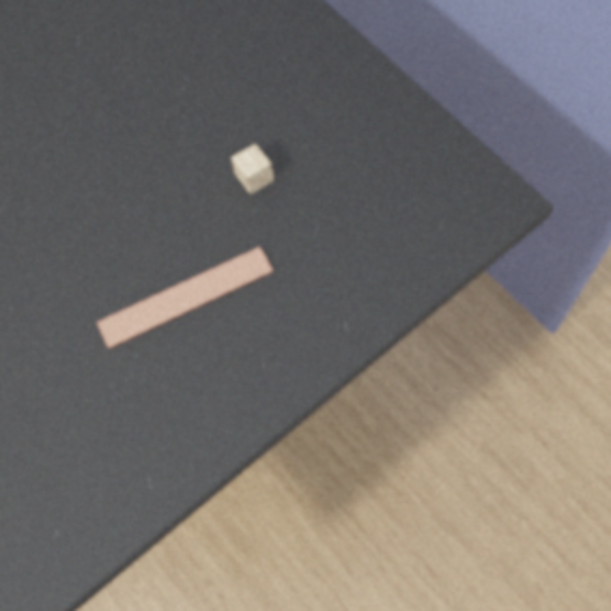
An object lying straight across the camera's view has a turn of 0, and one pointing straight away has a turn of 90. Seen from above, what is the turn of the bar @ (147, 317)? 26°
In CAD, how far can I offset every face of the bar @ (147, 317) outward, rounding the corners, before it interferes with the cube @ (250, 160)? 79 mm
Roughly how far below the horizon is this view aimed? 65°
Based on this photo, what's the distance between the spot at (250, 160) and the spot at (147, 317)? 222 mm
